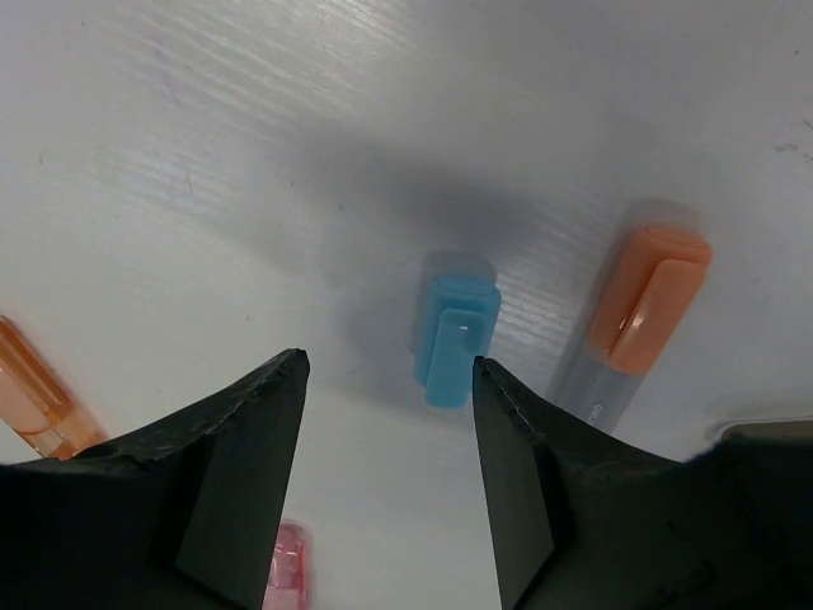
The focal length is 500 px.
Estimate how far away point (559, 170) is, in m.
0.144
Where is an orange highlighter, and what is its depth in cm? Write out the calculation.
Location: (658, 276)
Opposite edges: (597, 308), (667, 340)
Apparent size = √((667 - 597)² + (340 - 308)²) = 77 px
Real size ≈ 2.3 cm
Distance from the camera = focal length × real size / apparent size = 500 × 2.3 / 77 = 14.9 cm
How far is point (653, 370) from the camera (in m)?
0.179
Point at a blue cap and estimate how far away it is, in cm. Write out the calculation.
Location: (461, 304)
Opposite edges: (421, 334), (487, 347)
Apparent size = √((487 - 421)² + (347 - 334)²) = 67 px
Real size ≈ 2.2 cm
Distance from the camera = focal length × real size / apparent size = 500 × 2.2 / 67 = 16.4 cm
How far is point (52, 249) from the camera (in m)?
0.169
